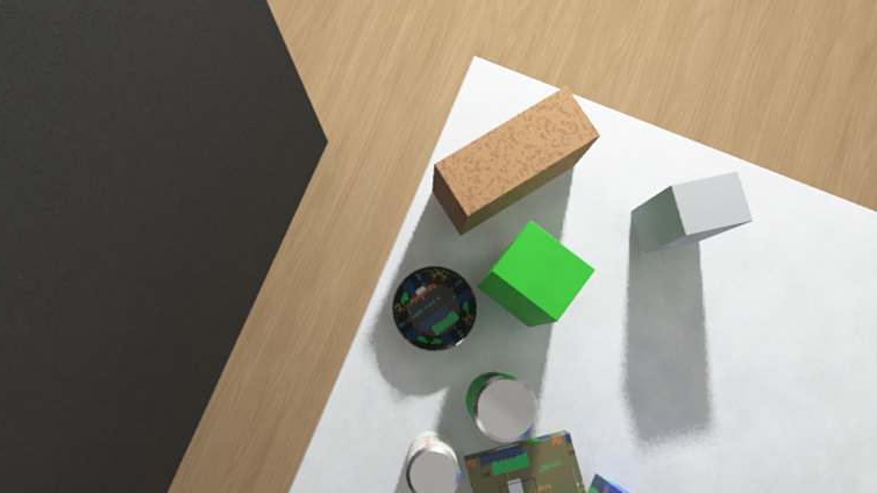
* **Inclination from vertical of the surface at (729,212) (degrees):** 90°
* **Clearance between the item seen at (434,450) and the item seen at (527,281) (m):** 0.162 metres
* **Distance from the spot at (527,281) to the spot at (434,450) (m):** 0.190 metres
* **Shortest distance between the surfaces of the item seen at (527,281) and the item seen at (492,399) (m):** 0.063 metres
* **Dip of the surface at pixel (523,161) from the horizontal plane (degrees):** 0°
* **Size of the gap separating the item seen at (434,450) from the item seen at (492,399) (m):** 0.037 metres
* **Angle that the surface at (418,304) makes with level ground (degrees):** 0°
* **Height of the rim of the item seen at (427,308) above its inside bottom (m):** 0.030 metres
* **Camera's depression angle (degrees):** 81°
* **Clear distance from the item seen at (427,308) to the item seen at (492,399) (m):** 0.045 metres
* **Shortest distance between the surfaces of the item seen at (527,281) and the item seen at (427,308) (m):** 0.010 metres
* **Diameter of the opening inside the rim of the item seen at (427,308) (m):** 0.097 metres
